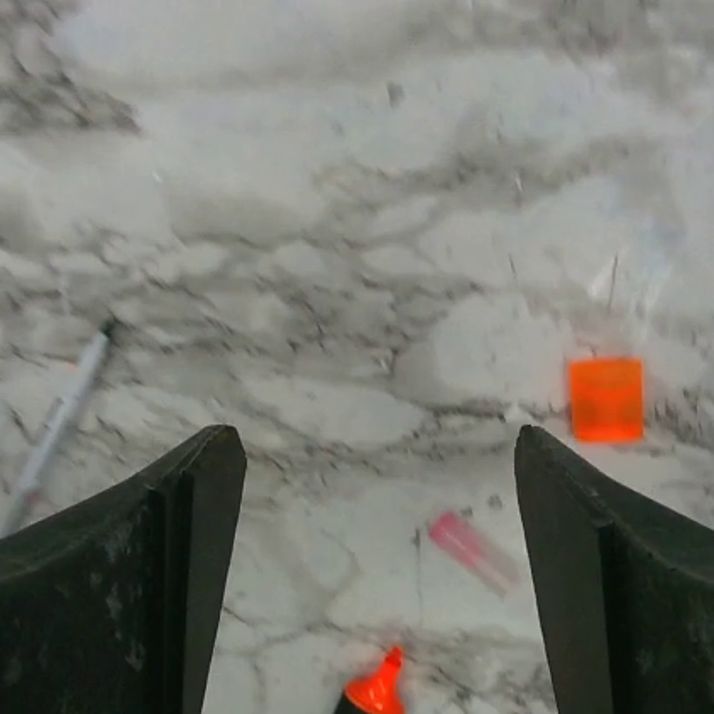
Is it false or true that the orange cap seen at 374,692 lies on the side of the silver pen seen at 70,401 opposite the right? False
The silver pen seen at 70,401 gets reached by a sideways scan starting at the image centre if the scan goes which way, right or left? Left
